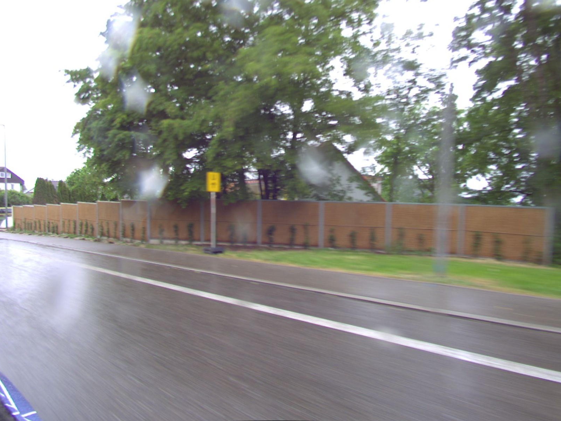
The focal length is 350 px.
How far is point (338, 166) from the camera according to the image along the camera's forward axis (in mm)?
24040

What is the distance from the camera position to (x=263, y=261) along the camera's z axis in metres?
9.57

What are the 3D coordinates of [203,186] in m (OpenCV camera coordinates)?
(-2.87, -0.88, 13.05)

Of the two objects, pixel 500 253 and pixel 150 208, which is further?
pixel 150 208

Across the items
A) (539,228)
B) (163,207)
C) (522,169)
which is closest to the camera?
(539,228)

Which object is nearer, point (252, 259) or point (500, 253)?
point (252, 259)

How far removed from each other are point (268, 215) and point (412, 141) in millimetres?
9773

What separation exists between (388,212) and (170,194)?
8586 mm

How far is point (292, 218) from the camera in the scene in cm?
1382

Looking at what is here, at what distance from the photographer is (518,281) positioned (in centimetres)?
630

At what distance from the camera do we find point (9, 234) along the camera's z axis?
2490cm

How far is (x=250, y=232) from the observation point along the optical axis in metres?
14.2

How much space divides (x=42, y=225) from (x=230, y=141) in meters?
18.7

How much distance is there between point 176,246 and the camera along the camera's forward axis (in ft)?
46.9

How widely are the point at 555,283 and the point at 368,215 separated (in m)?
7.36

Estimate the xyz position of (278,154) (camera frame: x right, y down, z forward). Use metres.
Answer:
(-0.07, -2.01, 12.95)

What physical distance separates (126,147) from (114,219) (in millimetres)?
4752

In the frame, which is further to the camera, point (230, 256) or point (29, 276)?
point (230, 256)

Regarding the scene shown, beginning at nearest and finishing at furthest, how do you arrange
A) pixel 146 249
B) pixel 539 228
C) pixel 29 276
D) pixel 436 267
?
pixel 436 267, pixel 29 276, pixel 539 228, pixel 146 249

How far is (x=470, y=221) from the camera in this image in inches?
488

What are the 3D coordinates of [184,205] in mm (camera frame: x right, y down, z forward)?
(-3885, -180, 14082)

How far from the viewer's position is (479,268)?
25.2 ft

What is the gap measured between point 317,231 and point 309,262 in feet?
15.5
